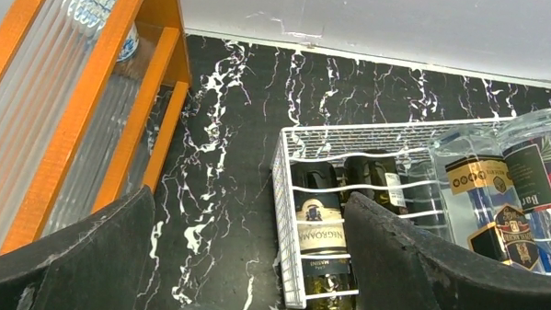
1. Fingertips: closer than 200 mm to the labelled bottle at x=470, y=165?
no
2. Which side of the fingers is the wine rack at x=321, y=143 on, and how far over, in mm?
90 right
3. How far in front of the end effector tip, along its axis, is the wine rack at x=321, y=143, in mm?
251
